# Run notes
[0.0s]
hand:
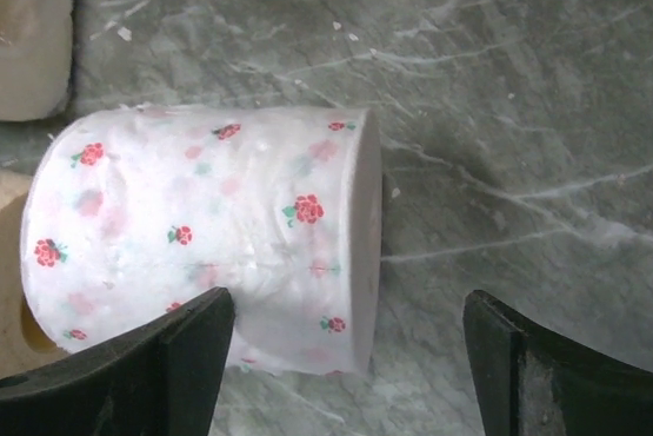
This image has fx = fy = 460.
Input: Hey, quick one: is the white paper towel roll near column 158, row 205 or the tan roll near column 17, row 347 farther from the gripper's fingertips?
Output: the tan roll
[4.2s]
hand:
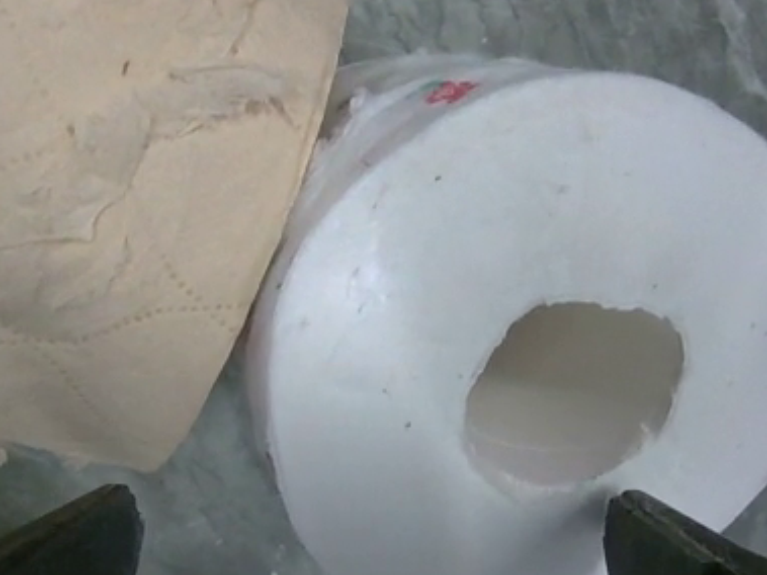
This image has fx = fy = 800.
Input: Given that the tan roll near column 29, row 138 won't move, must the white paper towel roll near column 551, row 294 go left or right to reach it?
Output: left
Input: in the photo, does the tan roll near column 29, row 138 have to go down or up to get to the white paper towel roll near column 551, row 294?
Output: down
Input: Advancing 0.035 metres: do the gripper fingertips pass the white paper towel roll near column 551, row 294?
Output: yes
